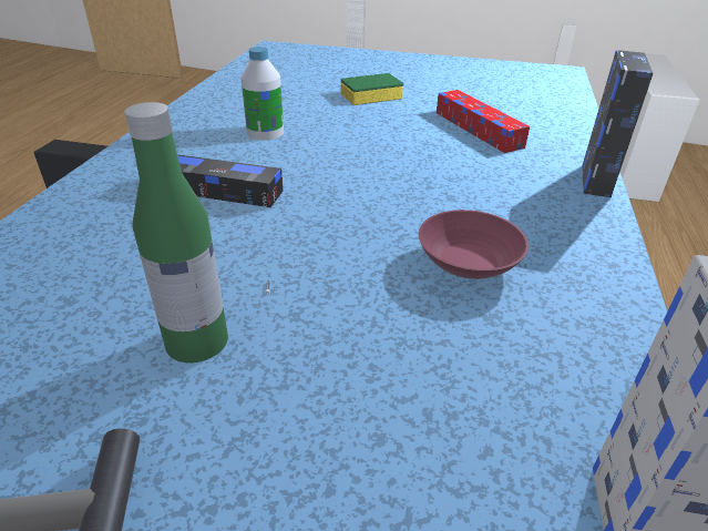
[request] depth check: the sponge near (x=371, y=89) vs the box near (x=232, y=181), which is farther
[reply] the sponge
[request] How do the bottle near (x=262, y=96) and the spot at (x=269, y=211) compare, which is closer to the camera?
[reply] the spot at (x=269, y=211)
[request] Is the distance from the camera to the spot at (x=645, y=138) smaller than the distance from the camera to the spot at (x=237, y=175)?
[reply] no
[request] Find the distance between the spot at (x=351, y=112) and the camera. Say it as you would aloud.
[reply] one hundred two centimetres
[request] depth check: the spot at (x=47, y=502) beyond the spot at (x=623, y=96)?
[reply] no
